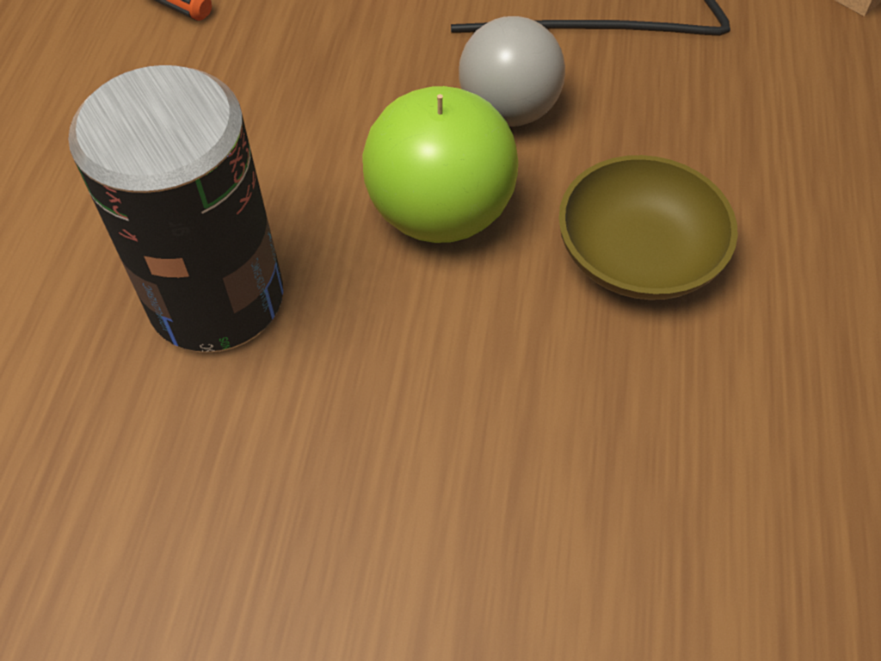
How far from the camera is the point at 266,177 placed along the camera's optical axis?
1.682ft

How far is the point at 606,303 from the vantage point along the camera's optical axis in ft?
1.536

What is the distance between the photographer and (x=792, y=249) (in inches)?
19.12

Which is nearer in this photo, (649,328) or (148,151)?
(148,151)

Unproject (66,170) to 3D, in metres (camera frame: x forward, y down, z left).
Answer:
(0.516, -0.085, 0.200)

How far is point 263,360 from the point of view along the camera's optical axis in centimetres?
45.1

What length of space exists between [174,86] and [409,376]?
163 mm

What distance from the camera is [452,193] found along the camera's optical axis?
43.8 cm

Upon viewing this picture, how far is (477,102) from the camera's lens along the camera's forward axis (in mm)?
451

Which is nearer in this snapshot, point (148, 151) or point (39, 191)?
point (148, 151)

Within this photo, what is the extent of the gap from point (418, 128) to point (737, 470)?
20.8 cm

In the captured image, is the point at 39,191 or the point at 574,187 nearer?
the point at 574,187

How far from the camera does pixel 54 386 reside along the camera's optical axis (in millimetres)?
444

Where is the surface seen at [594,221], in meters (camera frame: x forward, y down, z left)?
(0.489, -0.055, -0.078)

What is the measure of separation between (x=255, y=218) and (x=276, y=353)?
0.248 feet

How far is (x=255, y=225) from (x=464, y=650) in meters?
0.193

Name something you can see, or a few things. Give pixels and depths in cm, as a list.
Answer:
- bowl (647,226): 48.9 cm
- ball (514,68): 48.7 cm

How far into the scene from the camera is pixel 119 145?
36.0cm
